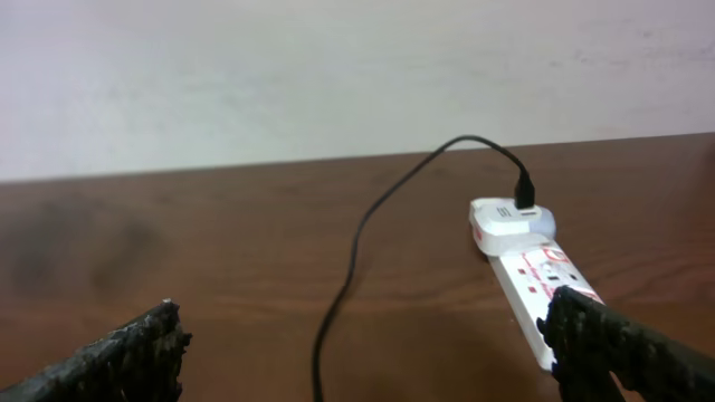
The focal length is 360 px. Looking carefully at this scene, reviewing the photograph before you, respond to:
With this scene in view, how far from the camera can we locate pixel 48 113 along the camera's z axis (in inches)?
23.88

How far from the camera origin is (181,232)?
0.47m

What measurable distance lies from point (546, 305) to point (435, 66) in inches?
15.63

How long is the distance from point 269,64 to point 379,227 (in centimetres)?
31.4

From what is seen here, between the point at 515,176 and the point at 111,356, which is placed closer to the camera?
the point at 111,356

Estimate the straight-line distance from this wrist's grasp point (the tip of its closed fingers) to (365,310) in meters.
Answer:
0.24

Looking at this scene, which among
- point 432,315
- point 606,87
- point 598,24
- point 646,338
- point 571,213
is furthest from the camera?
point 606,87

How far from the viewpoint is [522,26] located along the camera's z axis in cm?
52.5

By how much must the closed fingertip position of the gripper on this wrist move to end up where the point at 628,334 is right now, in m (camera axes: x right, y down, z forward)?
(0.052, -0.010, -0.028)

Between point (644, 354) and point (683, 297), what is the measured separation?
345 mm

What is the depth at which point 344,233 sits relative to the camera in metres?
0.44

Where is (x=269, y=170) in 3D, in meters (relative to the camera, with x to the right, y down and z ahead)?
(-0.144, -0.049, 0.619)

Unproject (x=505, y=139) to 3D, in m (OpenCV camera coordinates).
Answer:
(0.256, -0.102, 0.612)

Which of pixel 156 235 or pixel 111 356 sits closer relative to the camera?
pixel 111 356

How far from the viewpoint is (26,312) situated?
0.37 m

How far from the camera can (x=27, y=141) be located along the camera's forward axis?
2.078ft

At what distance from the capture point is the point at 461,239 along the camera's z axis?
406mm

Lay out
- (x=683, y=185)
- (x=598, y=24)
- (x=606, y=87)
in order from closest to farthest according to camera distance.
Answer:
(x=683, y=185) < (x=598, y=24) < (x=606, y=87)

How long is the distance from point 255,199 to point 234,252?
0.12 meters

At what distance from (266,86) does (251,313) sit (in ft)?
1.23

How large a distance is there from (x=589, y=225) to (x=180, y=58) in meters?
0.61

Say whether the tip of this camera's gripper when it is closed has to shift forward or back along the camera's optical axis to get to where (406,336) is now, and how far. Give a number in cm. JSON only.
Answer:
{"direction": "forward", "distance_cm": 20.6}

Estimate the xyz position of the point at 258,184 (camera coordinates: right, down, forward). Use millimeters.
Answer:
(-151, -23, 576)

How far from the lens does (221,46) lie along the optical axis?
1.799ft

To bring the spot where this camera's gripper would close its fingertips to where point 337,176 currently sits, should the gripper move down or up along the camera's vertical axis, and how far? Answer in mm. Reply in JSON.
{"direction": "up", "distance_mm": 70}

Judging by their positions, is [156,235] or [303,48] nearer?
[156,235]

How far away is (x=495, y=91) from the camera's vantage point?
1.878 ft
